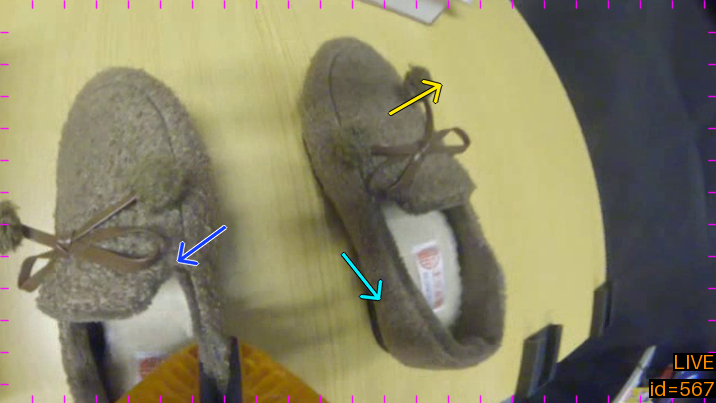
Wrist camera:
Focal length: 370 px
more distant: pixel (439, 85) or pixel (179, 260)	Pixel (439, 85)
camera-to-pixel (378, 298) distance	0.193 metres
